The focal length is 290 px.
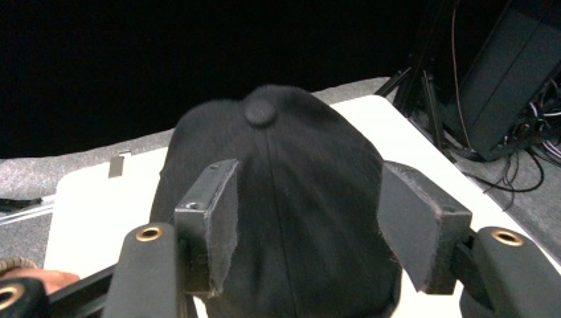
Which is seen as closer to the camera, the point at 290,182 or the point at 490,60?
the point at 290,182

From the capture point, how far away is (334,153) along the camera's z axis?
0.157 m

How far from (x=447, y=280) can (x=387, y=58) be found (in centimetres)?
142.7

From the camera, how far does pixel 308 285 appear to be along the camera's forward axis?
14.6 cm

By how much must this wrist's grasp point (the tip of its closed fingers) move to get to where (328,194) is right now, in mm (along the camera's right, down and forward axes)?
(17, 10, 37)

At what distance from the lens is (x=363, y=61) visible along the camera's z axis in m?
1.302

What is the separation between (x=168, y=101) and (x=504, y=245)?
117.6cm

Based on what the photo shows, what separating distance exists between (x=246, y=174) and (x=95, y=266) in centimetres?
33.3

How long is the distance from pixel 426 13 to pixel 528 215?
0.892 m

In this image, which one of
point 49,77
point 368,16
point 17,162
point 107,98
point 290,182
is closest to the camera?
point 290,182

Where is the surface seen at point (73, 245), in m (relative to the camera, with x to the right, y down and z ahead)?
(-0.275, 0.115, 0.381)

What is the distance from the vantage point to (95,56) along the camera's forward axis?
0.903m

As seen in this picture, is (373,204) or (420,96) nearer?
(373,204)

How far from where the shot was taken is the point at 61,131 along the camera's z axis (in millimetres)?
1050

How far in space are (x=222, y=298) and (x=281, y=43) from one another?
1.087 metres

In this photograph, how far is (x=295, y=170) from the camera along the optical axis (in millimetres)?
146

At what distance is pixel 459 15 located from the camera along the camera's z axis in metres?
1.132

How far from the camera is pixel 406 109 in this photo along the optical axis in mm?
1437

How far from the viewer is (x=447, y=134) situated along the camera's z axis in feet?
4.501

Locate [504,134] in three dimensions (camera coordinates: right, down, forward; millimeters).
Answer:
(892, -101, 1127)

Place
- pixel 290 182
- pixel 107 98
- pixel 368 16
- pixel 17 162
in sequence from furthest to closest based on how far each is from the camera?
pixel 17 162, pixel 368 16, pixel 107 98, pixel 290 182

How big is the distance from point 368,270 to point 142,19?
0.990 metres

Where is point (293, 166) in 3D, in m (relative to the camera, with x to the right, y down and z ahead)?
(0.007, 0.003, 0.145)

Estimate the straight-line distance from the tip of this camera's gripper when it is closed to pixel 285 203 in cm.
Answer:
3.6

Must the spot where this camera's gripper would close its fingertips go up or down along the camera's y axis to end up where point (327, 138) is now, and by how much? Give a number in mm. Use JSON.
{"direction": "up", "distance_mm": 20}

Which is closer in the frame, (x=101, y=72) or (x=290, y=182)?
(x=290, y=182)

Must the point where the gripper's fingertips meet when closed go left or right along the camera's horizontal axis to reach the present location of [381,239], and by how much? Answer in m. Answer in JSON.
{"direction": "right", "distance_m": 0.048}
